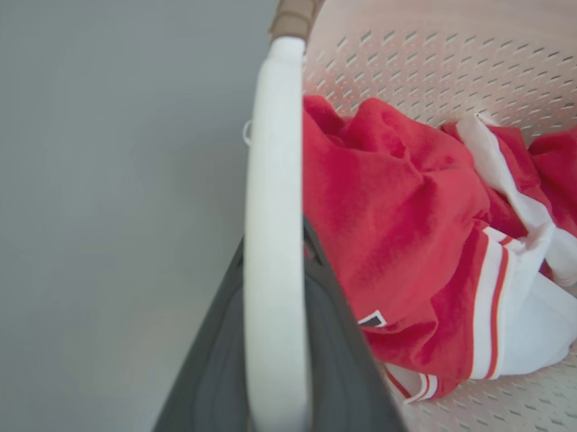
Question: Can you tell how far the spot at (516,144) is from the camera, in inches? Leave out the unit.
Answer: 8.2

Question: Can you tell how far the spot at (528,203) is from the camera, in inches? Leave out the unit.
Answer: 7.7

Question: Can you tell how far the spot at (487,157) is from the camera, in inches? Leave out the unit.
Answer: 7.8

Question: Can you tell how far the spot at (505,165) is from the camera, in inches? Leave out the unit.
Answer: 7.8

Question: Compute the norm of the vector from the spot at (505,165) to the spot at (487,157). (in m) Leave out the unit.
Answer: 0.013

